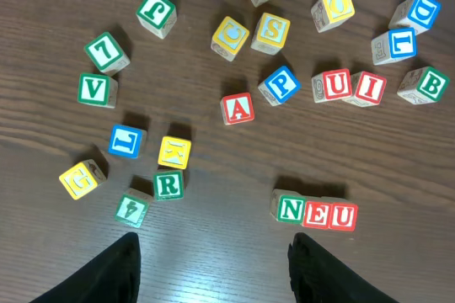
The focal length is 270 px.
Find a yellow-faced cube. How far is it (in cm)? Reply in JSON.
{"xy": [273, 25], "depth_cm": 28.4}
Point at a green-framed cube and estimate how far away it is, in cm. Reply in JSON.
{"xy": [104, 51], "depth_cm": 27.6}
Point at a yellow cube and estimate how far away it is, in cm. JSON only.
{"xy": [175, 146], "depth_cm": 28.7}
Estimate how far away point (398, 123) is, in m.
0.330
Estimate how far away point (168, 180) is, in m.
0.289
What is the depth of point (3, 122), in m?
0.303
